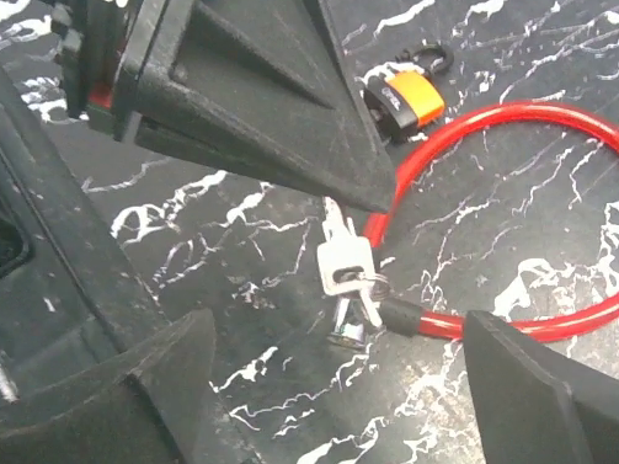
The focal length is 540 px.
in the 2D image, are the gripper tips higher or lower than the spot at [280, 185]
Lower.

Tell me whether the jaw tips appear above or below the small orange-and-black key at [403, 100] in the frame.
Below.

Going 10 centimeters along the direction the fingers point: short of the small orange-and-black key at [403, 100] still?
Yes.

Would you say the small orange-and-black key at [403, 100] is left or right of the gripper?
right

